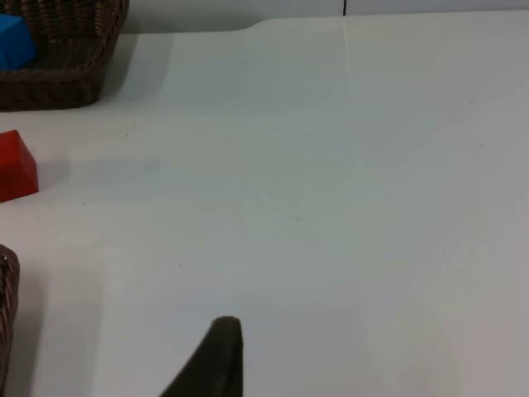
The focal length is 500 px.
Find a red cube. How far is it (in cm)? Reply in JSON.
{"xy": [16, 168], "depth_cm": 50.3}
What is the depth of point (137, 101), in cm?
62.7
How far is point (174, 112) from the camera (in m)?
0.609
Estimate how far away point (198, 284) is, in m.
0.452
